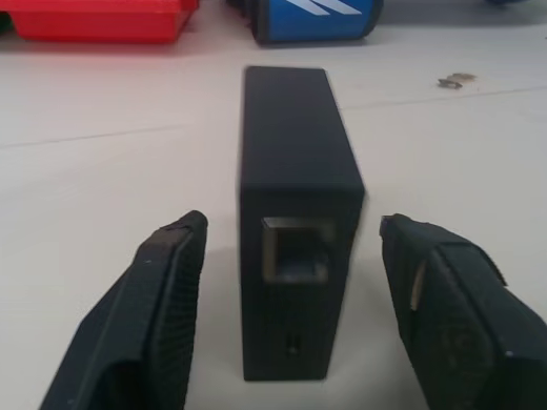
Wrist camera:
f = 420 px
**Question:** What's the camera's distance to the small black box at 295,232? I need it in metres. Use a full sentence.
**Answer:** Relative to the camera, the small black box at 295,232 sits at a depth of 0.08 metres.

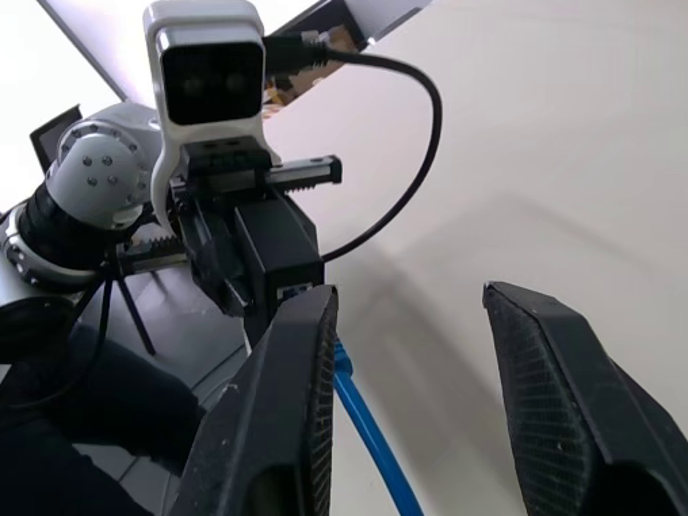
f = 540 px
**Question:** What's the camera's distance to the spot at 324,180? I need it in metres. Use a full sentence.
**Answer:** Relative to the camera, the spot at 324,180 sits at a depth of 0.25 metres.

